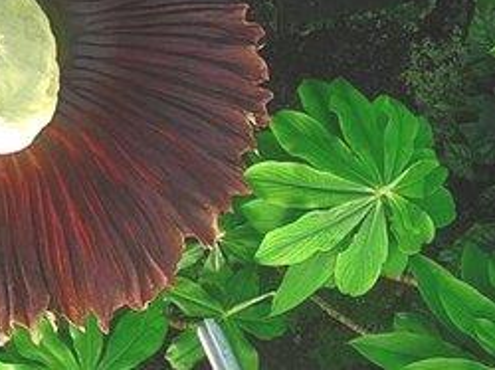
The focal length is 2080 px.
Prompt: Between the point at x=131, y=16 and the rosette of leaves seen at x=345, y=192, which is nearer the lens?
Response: the point at x=131, y=16

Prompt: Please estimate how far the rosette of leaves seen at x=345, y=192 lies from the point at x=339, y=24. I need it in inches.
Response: ~40.1 inches

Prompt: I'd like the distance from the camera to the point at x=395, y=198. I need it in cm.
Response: ~375.4 centimetres

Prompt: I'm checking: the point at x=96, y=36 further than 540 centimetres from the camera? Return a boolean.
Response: false

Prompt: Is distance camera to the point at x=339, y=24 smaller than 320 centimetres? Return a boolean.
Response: false

